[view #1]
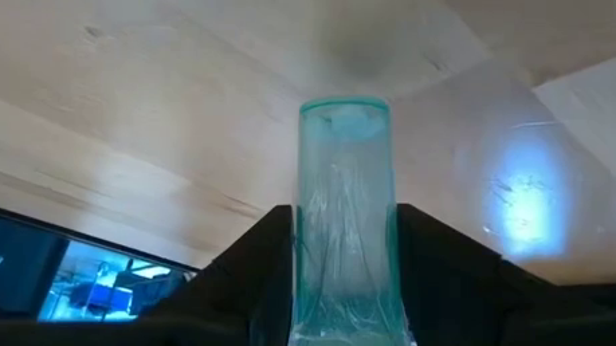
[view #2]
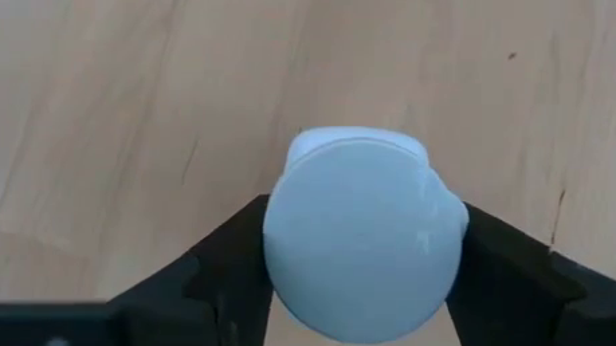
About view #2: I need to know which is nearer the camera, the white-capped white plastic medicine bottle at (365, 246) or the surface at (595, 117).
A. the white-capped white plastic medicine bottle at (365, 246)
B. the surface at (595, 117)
A
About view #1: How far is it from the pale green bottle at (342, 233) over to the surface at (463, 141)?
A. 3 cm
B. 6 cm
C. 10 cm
B
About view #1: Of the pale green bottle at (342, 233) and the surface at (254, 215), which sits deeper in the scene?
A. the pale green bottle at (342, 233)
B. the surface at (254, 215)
B
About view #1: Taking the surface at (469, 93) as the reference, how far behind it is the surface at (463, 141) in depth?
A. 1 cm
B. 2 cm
B
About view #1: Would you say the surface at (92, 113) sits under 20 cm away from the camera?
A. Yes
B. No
A
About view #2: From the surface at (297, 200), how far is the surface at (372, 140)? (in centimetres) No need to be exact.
2 cm
